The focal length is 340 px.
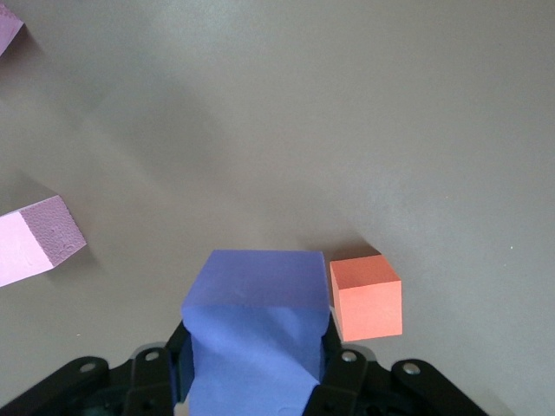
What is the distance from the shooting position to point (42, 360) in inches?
16.08

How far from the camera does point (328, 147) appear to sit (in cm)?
34.1

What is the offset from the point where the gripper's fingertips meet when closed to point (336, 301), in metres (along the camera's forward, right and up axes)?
(0.195, 0.070, -0.033)

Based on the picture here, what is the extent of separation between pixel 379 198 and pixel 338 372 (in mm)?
274

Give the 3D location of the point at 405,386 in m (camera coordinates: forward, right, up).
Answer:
(0.100, 0.037, -0.052)

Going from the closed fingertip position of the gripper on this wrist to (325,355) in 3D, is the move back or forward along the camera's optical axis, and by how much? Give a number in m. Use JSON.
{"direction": "back", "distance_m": 0.042}

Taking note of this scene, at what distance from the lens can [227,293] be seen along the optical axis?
0.136 m

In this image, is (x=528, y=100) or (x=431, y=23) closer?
(x=431, y=23)

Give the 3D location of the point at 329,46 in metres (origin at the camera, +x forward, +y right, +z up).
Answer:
(0.314, 0.046, 0.155)

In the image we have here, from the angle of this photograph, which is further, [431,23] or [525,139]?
[525,139]

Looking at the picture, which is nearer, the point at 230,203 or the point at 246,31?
the point at 246,31

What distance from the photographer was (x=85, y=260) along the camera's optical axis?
0.372 m

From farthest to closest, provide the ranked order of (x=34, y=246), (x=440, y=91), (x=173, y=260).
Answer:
1. (x=173, y=260)
2. (x=440, y=91)
3. (x=34, y=246)

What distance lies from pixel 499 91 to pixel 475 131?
0.042 meters

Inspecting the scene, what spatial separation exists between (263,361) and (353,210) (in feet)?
0.822

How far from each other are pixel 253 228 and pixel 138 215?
0.406 ft

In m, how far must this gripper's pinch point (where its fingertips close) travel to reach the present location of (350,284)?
0.181

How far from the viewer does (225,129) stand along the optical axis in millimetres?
334

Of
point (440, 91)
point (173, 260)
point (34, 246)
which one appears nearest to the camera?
point (34, 246)

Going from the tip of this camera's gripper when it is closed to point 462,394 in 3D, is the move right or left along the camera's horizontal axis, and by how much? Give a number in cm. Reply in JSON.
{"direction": "right", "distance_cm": 6.3}

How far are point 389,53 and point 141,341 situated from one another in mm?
419

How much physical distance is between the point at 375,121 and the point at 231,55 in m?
0.153

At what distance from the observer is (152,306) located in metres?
0.390

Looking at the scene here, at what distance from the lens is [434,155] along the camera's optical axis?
0.345 meters

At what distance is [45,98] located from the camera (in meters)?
0.323

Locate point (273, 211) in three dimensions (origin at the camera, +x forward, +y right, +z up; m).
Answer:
(0.360, -0.007, 0.000)

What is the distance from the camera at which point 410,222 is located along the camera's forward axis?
36.6 cm
